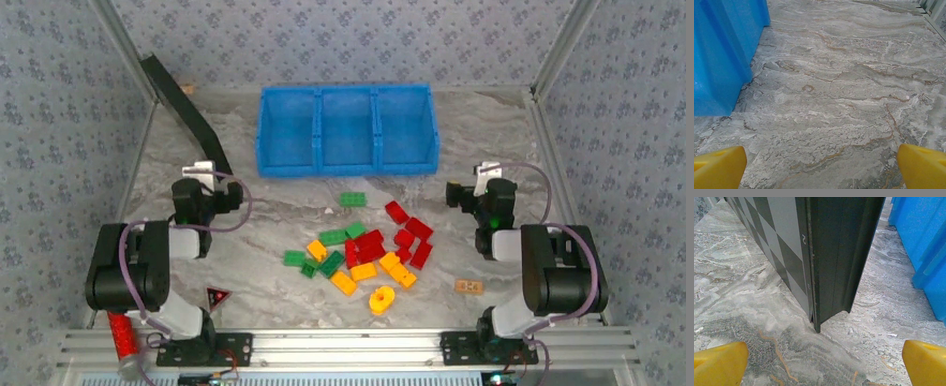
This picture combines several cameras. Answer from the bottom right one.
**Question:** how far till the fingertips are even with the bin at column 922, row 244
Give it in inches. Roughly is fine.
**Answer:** 5 in.

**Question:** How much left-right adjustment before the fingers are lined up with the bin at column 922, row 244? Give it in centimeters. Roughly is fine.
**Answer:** 11 cm to the right.

